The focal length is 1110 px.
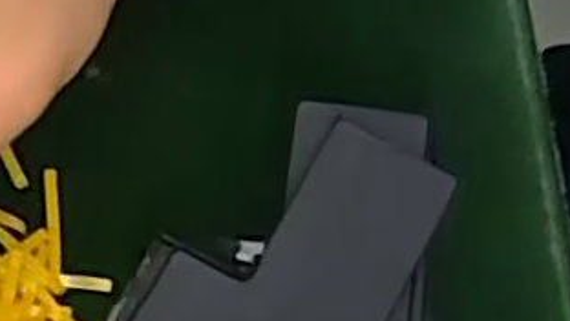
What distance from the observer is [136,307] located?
26.3cm

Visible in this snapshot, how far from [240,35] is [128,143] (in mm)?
43

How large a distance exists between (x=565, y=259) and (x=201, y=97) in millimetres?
109

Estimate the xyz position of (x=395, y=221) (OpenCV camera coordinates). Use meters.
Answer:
(0.027, 0.015, 0.269)

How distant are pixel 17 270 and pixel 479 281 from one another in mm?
127

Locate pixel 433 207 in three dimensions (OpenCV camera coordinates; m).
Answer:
(0.036, 0.011, 0.269)

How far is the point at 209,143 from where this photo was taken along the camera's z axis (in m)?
0.309

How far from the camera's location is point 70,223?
0.301 m

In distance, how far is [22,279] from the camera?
293 millimetres

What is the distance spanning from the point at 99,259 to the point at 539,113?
129 millimetres

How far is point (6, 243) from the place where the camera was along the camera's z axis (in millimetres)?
296

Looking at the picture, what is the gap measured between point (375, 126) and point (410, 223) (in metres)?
0.027

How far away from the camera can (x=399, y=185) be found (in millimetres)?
271

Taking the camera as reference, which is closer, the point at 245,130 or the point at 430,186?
the point at 430,186

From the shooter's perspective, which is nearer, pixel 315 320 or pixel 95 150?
pixel 315 320

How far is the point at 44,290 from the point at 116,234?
0.024 metres

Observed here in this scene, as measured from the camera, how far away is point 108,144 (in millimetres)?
305

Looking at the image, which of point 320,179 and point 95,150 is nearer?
point 320,179

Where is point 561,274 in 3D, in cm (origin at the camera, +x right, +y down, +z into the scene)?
(7.5, 3.1, 29.8)

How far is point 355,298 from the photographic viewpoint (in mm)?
264

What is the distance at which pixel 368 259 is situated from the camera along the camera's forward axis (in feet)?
0.874
